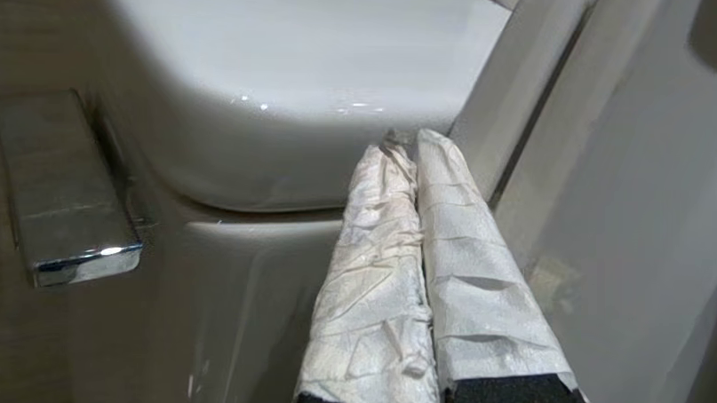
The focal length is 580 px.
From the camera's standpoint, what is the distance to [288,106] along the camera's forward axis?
142 millimetres

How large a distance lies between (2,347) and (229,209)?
0.389 metres

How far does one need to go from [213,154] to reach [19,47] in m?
0.264

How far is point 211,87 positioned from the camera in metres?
0.139

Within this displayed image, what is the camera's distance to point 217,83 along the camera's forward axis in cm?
14.0

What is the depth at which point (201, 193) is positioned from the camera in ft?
0.486

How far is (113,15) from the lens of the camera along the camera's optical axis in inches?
6.89

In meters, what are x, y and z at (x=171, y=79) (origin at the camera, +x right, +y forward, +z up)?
(-0.046, 0.142, 0.030)

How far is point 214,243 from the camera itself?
0.507ft

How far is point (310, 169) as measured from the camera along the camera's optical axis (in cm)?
15.0

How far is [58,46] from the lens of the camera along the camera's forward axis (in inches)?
13.55

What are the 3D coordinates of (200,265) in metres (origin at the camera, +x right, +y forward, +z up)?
(-0.043, 0.158, -0.018)

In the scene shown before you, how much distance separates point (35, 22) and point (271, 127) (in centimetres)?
26.9

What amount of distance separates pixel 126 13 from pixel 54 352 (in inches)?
15.64
